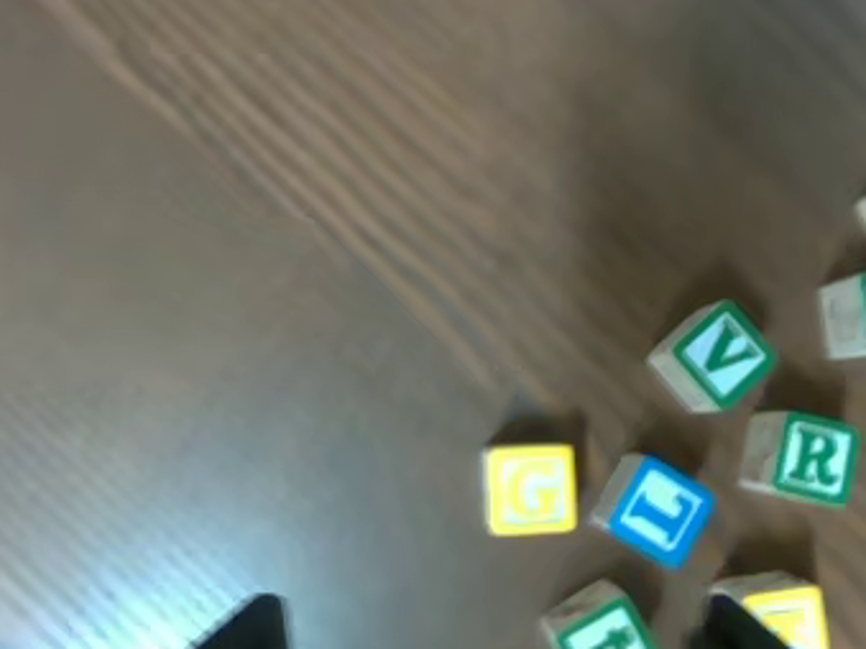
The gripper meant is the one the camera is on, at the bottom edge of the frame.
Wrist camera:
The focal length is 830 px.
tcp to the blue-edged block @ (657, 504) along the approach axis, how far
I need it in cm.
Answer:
Roughly 17.0 cm.
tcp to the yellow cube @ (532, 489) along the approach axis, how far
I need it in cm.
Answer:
Roughly 17.0 cm.
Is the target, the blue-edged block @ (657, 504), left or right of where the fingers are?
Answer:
Right for the blue-edged block @ (657, 504).
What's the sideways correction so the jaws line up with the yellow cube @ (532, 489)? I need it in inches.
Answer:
0.7 in right, roughly.
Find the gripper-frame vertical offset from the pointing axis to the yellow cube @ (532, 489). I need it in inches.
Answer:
Shift 3.9 in down.
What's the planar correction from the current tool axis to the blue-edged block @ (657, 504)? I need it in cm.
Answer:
You'd move 6.2 cm right and 10.7 cm down.
